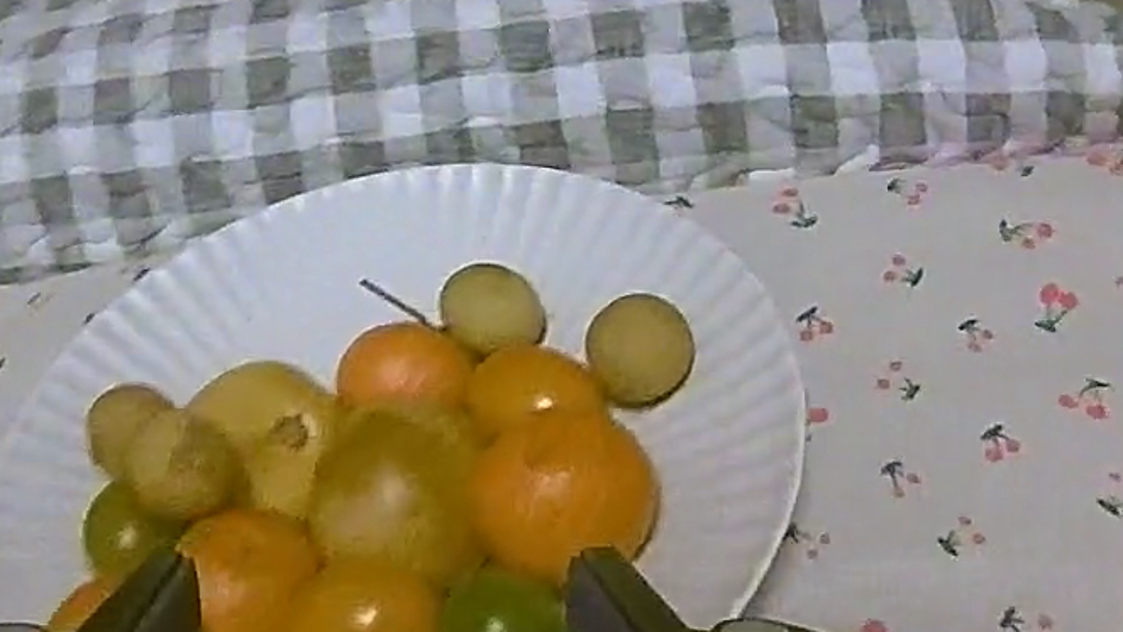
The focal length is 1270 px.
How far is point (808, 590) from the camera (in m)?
0.29
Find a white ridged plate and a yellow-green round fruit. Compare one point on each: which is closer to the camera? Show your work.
White ridged plate: pixel (273, 285), depth ≈ 37.6 cm
Yellow-green round fruit: pixel (641, 346), depth ≈ 30.3 cm
Compare the depths: 30.3 < 37.6
Closer to the camera: yellow-green round fruit
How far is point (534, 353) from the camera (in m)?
0.31
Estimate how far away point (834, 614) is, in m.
0.28
